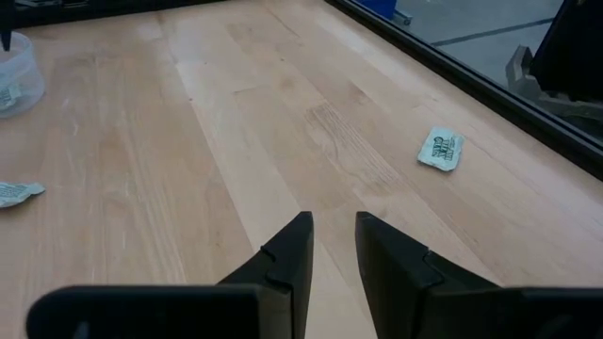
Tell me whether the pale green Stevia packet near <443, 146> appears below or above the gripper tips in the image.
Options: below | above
above

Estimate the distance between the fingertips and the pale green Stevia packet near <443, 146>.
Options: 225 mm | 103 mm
225 mm

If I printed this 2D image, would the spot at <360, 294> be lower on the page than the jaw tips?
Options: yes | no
yes

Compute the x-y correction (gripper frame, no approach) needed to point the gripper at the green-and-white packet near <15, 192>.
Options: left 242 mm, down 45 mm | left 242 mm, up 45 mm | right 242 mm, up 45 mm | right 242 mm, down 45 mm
left 242 mm, down 45 mm

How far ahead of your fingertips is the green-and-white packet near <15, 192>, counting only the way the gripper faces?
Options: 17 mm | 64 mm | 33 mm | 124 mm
124 mm

